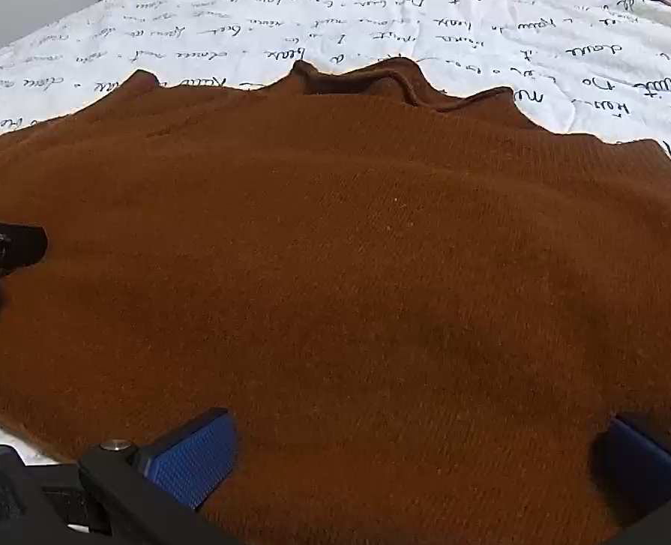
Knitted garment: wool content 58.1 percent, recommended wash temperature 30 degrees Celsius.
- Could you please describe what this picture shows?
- A brown knitted garment lies spread out on white fabric printed with dark handwriting, with black and blue gripper parts at the edges of the view.
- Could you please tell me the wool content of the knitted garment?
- The wool content of the knitted garment is 58.1 percent.
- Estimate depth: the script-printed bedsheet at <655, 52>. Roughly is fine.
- 43 cm
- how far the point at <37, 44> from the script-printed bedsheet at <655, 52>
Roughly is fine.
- 64 cm
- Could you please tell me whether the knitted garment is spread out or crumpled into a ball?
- The knitted garment is spread out, with a few wrinkles along its far edge.
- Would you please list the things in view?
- Brown knitted garment, white fabric with handwriting print, black and blue gripper parts
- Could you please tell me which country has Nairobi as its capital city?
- Nairobi is the capital city of Kenya.
